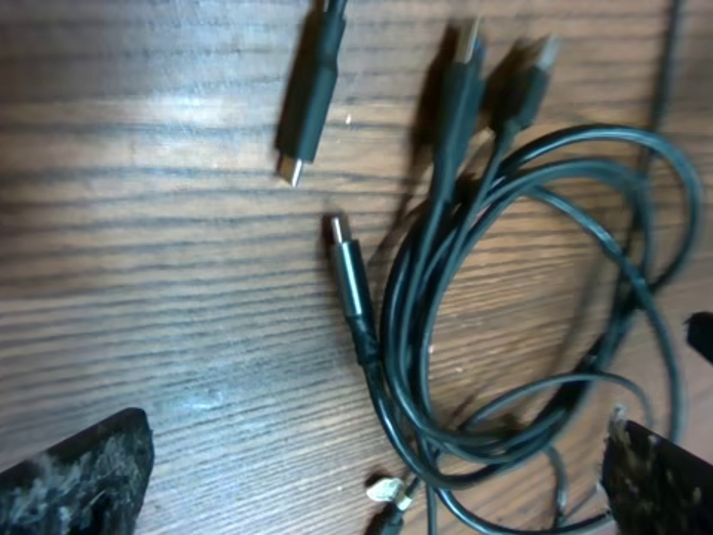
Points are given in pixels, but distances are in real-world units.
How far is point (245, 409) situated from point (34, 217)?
7.8cm

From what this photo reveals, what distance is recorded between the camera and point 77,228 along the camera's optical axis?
113 millimetres

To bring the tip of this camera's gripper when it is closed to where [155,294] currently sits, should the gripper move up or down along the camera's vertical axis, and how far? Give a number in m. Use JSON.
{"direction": "up", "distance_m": 0.027}

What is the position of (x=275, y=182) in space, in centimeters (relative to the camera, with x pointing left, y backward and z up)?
(2.1, -13.0, 2.3)

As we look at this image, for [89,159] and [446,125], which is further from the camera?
[446,125]

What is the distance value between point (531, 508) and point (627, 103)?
20.7 cm

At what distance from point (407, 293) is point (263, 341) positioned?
0.046 metres

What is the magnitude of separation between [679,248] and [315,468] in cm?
19.8

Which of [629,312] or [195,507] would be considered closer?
[195,507]

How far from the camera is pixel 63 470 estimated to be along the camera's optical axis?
7.2 centimetres

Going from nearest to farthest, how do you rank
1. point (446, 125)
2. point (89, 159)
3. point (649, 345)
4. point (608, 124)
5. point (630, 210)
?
point (89, 159)
point (446, 125)
point (608, 124)
point (630, 210)
point (649, 345)

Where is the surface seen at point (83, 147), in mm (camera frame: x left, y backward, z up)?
(59, -108, 26)

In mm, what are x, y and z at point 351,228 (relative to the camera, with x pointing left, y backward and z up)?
(1, -145, 12)

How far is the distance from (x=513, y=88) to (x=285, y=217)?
0.080 m

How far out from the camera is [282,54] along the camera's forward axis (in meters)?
0.119

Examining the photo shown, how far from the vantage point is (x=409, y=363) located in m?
0.165

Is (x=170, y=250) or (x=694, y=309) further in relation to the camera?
(x=694, y=309)

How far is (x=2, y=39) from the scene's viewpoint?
0.097 meters

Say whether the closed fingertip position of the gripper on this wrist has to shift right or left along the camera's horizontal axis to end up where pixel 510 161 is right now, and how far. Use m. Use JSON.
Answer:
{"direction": "right", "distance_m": 0.047}

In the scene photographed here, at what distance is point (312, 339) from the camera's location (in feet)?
0.501

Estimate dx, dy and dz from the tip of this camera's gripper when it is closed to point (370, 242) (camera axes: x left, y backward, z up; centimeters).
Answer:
(0.0, -5.4, 4.1)

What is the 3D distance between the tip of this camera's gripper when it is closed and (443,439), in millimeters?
87

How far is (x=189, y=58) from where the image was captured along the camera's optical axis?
0.111 m

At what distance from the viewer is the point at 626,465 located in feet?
0.277

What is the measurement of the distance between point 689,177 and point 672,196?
0.014 m

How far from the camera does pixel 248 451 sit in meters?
0.156

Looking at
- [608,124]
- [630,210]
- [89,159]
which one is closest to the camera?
[89,159]
